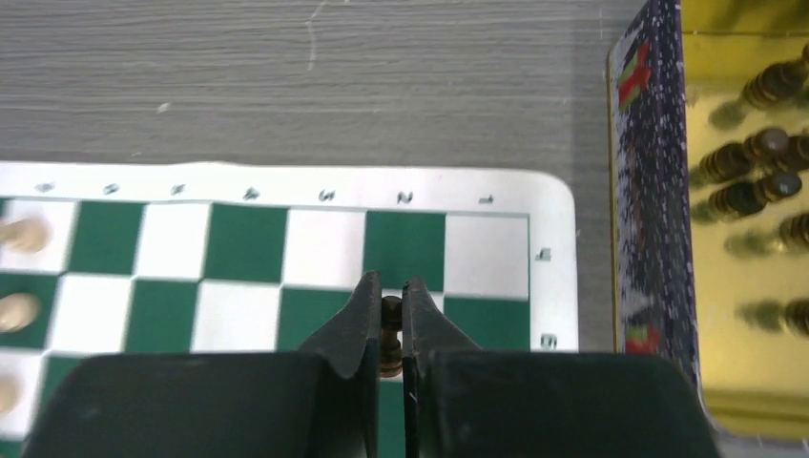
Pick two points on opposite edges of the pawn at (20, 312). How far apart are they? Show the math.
Actual span: about 1.7 cm
Edges: (20, 293), (20, 329)
Span in the image = 329 - 293 = 36 px
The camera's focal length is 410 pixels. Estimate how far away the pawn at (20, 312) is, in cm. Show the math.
Depth = focal length * actual span / span in the image = 410 * 1.7 / 36 = 19.4 cm
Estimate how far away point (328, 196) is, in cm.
19.7
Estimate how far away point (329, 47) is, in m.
0.214
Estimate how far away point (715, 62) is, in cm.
19.2
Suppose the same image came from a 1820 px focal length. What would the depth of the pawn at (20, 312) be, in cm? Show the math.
Depth = focal length * actual span / span in the image = 1820 * 1.7 / 36 = 85.9 cm
